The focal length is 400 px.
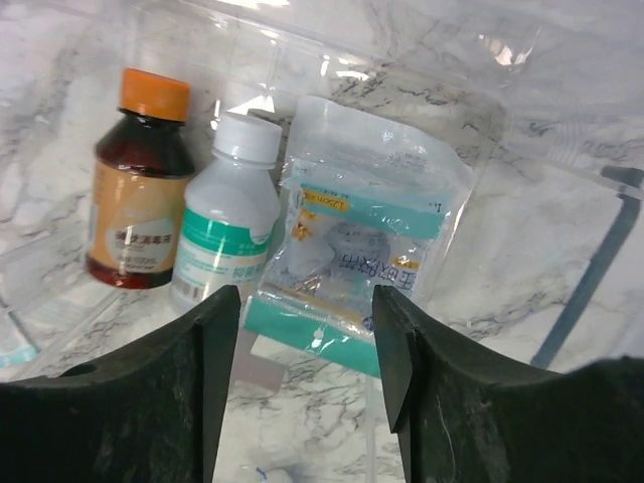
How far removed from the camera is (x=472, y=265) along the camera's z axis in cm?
22.3

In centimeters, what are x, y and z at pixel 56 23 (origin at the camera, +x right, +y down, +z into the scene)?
(-13.2, -10.8, 19.3)

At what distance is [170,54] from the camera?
0.195m

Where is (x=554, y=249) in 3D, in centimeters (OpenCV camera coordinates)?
(12.7, 0.3, 21.6)

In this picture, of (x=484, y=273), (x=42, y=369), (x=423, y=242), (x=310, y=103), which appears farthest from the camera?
(x=42, y=369)

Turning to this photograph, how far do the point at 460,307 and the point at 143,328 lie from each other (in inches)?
7.76

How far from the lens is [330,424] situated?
10.58 inches

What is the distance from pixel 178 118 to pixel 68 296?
0.484 feet

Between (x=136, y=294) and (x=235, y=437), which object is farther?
(x=235, y=437)

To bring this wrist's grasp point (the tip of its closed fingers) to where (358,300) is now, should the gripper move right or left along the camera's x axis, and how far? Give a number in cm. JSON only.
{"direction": "right", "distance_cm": 2.3}

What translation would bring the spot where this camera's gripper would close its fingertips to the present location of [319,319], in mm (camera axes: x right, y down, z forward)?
(5, 18, 40)

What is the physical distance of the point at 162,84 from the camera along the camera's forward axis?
0.168 m

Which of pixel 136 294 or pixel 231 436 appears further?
pixel 231 436

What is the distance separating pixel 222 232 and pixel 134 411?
0.117m

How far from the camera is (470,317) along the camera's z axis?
0.234m

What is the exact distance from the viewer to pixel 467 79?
19.0 centimetres

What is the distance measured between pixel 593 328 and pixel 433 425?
21.0 centimetres

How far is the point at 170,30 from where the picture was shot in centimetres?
19.1

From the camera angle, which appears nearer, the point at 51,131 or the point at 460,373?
the point at 460,373

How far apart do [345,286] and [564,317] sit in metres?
0.142

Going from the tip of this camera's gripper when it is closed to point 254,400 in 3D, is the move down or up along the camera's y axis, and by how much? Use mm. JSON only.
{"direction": "down", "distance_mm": 88}

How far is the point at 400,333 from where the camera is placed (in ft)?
0.331

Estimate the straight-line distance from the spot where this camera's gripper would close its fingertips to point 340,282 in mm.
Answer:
35

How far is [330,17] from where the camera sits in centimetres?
18.5

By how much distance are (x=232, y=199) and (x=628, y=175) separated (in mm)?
199

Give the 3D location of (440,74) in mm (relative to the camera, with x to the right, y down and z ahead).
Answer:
(56, -81, 191)

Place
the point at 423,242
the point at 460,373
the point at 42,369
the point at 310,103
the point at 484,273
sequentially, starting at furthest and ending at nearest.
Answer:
the point at 42,369 > the point at 484,273 > the point at 310,103 > the point at 423,242 > the point at 460,373
